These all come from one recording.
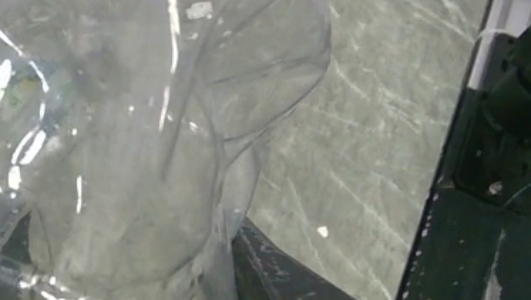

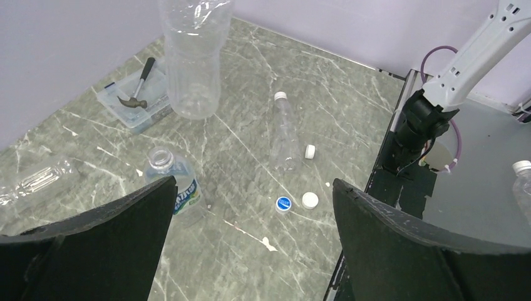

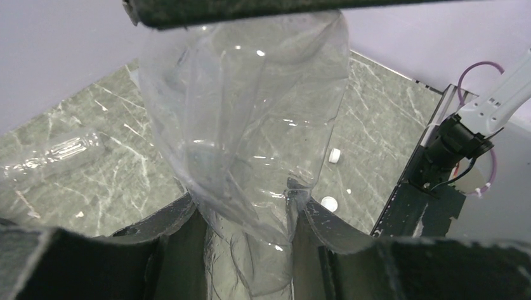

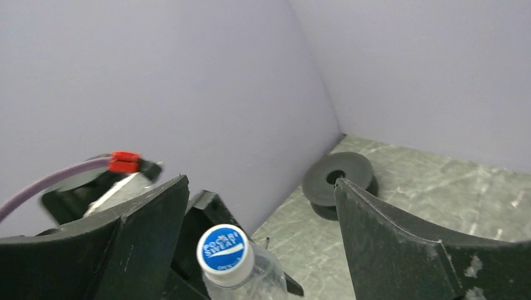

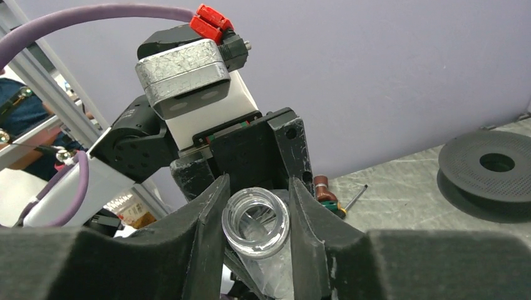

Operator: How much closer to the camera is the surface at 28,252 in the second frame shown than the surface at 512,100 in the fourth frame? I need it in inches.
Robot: 18.4 inches.
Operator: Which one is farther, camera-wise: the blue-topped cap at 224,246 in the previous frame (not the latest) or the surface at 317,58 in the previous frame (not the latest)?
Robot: The surface at 317,58 in the previous frame (not the latest).
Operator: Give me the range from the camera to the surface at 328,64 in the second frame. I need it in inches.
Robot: 31.1 inches.
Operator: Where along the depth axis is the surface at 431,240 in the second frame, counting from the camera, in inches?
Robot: 2.8 inches.
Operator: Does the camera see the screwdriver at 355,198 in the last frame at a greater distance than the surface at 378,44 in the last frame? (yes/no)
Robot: Yes.
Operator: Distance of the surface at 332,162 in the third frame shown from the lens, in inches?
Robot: 23.1 inches.
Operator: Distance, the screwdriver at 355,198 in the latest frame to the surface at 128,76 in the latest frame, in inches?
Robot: 22.6 inches.
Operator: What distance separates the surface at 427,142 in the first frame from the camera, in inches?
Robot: 24.3 inches.
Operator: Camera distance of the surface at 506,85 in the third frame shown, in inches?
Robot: 16.1 inches.
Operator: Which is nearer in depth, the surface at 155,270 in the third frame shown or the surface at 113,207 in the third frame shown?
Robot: The surface at 155,270 in the third frame shown.
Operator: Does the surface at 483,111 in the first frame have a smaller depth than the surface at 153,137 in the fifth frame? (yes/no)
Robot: No.
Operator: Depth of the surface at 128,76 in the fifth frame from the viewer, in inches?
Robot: 22.0 inches.
